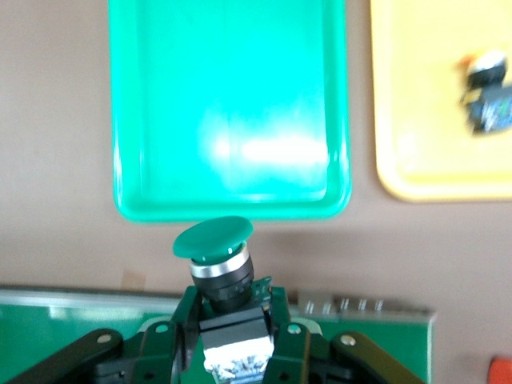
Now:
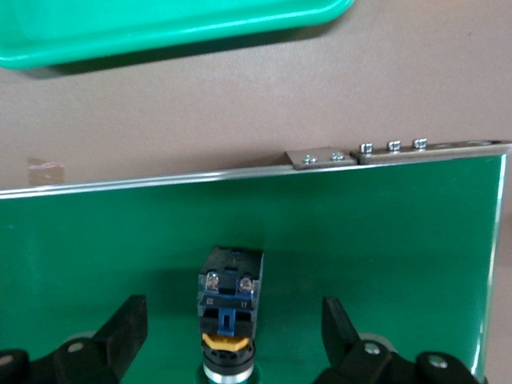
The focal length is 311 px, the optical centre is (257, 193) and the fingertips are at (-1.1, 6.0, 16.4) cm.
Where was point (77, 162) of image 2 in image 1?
[156, 275]
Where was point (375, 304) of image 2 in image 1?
out of view
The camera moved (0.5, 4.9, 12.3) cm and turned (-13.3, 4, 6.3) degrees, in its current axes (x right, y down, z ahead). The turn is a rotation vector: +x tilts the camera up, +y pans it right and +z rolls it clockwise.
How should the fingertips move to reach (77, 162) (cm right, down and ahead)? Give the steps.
In image 1: (156, 275)
Lens distortion: small
Corrected for the turn = (156, 275) rotated by (13.3, -4, -6.3) degrees = (141, 214)
Shift in x = 141 − 77 = 64 px
Pixels from centre = 141 − 257 = -116 px
Depth = (focal length × move right − pixels from centre × move ahead) / shift = (311 × 0.5 − (-116) × 12.3) / 64 = (155.5 − (-1426.8)) / 64 = 1582.3 / 64 = 24.7 cm
Right of the camera ≈ -14.5 cm
Down from the camera ≈ -2.5 cm
Offset = (right, down, depth) − fingertips = (-14.5, -2.5, 24.7) − (-1.1, 6.0, 16.4) = (-13.4, -8.5, 8.3) cm
Would the fingertips close on that exact spot? no
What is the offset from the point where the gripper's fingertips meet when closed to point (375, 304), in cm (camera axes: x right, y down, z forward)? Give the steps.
In image 1: out of view, so can't triangulate
Estimated depth ≈ 18.2 cm
Right of the camera = (x − centre x) × depth / focal length = (375 − 257) × 18.2 / 311 = 6.9 cm
Down from the camera = (y − centre y) × depth / focal length = (304 − 193) × 18.2 / 311 = 6.5 cm
Offset = (right, down, depth) − fingertips = (6.9, 6.5, 18.2) − (-1.1, 6.0, 16.4) = (8.0, 0.5, 1.8) cm
Would the fingertips close on that exact spot? no
